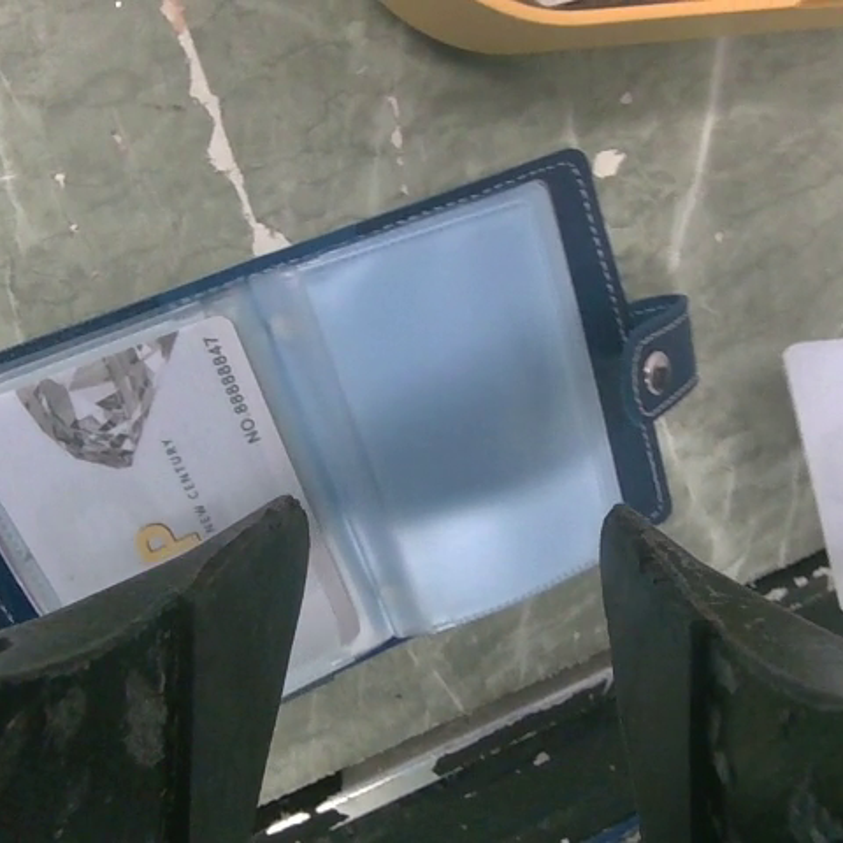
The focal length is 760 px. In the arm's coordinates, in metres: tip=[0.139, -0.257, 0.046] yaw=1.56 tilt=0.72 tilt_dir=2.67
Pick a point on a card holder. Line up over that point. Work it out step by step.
Card holder: pixel (439, 359)
Going straight down, the gripper lands at: (411, 471)
Offset right in the image ≈ 0.006 m
Offset up in the image ≈ 0.026 m
Image right, in the arm's axes = (cos(yaw), sin(yaw)) = (cos(1.56), sin(1.56)) = (0.011, 1.000)
Image up, in the arm's axes = (-sin(yaw), cos(yaw)) = (-1.000, 0.011)
Move = offset right × image right + offset up × image up = 0.006 × (0.011, 1.000) + 0.026 × (-1.000, 0.011) = (-0.026, 0.006) m
Target = tip + move = (0.139, -0.257) + (-0.026, 0.006) = (0.113, -0.251) m
Distance to move = √((-0.026)² + 0.006²) = 0.027 m
Lined up before moving (within 0.02 m)? 0.027 ≥ 0.02, so no
